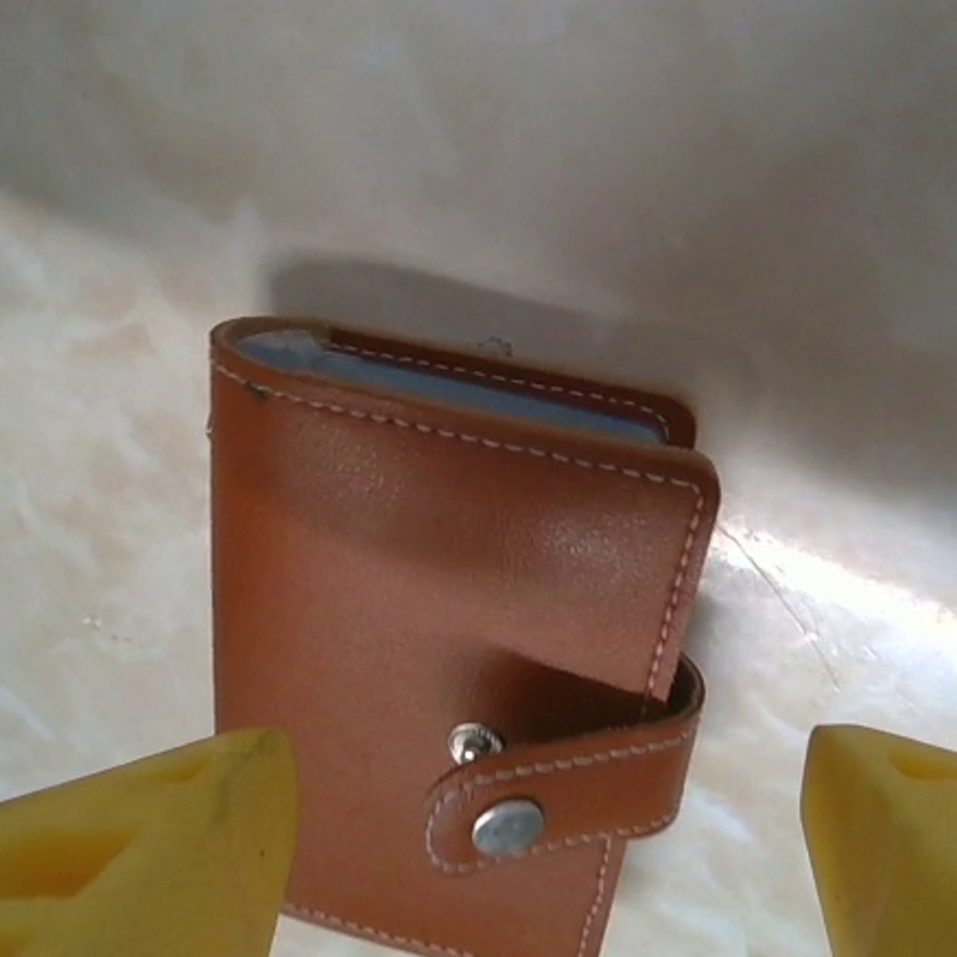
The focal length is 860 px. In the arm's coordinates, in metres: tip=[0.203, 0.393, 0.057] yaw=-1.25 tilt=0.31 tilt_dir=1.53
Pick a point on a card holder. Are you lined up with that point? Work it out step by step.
Card holder: at (464, 536)
Spot straight below the gripper: (606, 635)
Offset right in the image ~ -0.020 m
Offset up in the image ~ 0.014 m
Image right, in the arm's axes = (cos(yaw), sin(yaw)) = (cos(-1.25), sin(-1.25)) = (0.315, -0.949)
Image up, in the arm's axes = (-sin(yaw), cos(yaw)) = (0.949, 0.315)
Move = offset right * image right + offset up * image up = -0.020 * (0.315, -0.949) + 0.014 * (0.949, 0.315) = (0.007, 0.023) m
New position = tip + move = (0.203, 0.393) + (0.007, 0.023) = (0.210, 0.416) m
Distance to move = sqrt(0.007**2 + 0.023**2) = 0.024 m
Lined up (within 0.02 m)? 0.024 >= 0.02, so no
